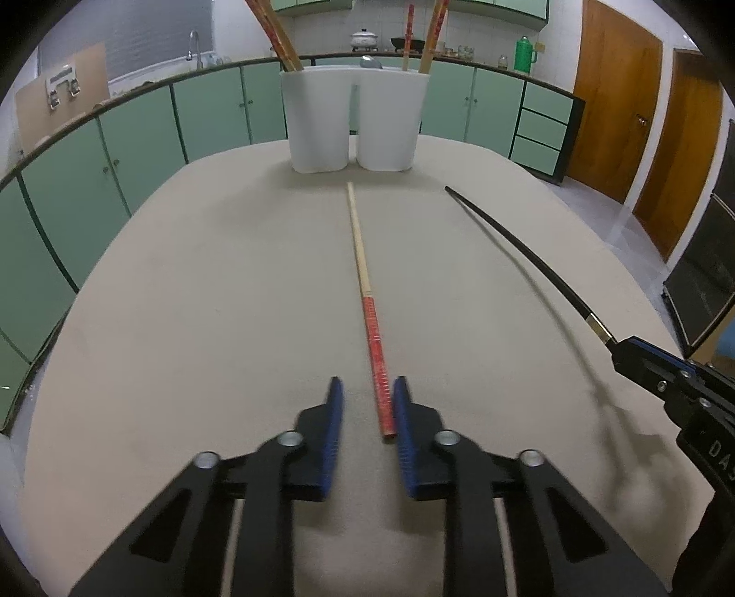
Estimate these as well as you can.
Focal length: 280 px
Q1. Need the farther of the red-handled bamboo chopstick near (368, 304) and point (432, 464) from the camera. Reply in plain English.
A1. Between the red-handled bamboo chopstick near (368, 304) and point (432, 464), the greater distance from the camera belongs to the red-handled bamboo chopstick near (368, 304).

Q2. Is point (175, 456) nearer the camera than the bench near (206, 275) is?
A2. yes

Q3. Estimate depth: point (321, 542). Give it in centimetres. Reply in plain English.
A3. From the viewpoint of this photo, point (321, 542) is 8.3 cm away.

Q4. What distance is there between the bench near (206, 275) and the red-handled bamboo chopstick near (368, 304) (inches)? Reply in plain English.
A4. The Euclidean distance from the bench near (206, 275) to the red-handled bamboo chopstick near (368, 304) measures 4.8 in.

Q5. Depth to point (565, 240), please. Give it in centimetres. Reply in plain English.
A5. The estimated depth of point (565, 240) from the camera is 22.5 cm.

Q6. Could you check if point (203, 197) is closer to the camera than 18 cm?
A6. no

